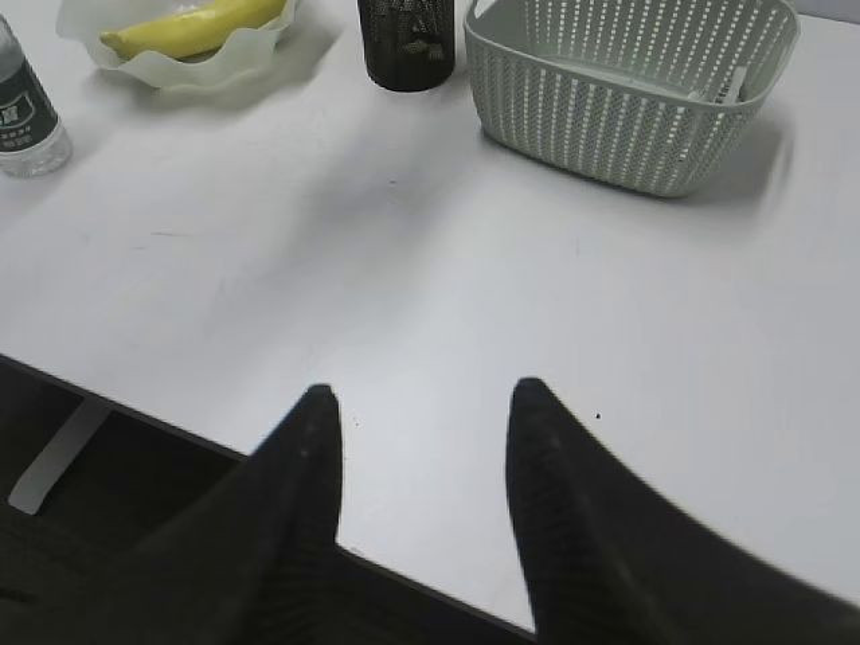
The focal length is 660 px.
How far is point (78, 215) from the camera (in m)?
0.465
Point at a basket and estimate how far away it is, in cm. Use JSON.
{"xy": [618, 109], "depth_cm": 40.2}
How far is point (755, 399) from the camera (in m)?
0.359
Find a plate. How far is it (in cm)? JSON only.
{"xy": [190, 65], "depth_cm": 51.6}
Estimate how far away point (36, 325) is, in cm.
40.9
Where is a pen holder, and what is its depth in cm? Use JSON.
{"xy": [406, 40], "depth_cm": 51.0}
